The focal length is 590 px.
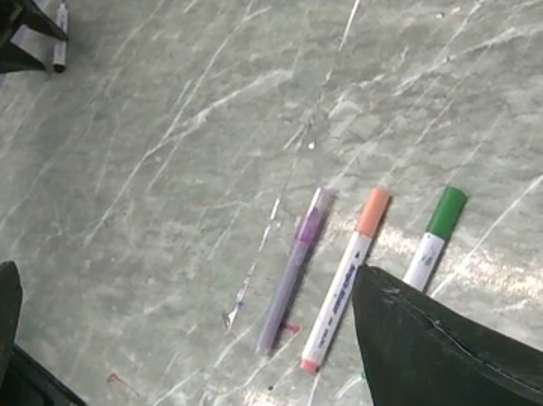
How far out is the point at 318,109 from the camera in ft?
1.45

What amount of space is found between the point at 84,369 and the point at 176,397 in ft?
0.36

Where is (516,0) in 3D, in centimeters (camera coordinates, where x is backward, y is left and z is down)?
(-38.3, -15.0, -12.5)

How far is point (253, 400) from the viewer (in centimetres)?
39.4

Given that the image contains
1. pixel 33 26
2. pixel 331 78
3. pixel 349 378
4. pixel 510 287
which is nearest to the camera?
pixel 510 287

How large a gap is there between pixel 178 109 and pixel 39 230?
0.20 m

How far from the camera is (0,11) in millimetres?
590

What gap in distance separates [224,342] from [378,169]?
0.16 metres

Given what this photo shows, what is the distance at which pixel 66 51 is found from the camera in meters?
0.68

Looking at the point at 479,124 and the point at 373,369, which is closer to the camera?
the point at 373,369

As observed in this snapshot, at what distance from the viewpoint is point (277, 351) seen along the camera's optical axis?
39.5 cm

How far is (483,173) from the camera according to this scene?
14.11 inches

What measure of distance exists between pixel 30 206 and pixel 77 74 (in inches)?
6.26

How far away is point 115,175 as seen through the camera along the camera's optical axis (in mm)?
553

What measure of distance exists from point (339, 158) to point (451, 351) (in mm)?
329

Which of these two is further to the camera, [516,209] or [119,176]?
[119,176]

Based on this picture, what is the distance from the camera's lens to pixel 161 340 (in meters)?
0.45

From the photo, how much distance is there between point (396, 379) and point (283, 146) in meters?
0.34

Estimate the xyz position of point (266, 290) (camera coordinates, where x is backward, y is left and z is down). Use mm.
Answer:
(-416, 4, 62)

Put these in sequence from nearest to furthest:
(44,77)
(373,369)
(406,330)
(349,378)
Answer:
(406,330)
(373,369)
(349,378)
(44,77)

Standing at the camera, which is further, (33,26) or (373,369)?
(33,26)

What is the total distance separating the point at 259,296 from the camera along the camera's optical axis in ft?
1.37

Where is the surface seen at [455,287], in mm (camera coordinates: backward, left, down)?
(-346, -102, 48)
